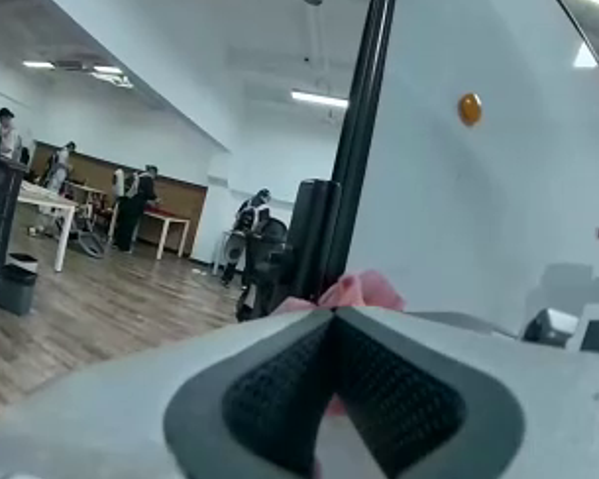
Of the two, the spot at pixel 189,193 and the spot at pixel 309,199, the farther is the spot at pixel 189,193.
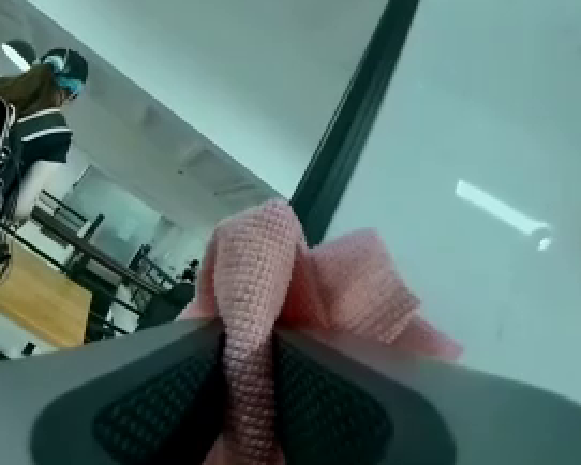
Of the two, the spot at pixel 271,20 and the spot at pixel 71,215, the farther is the spot at pixel 71,215.
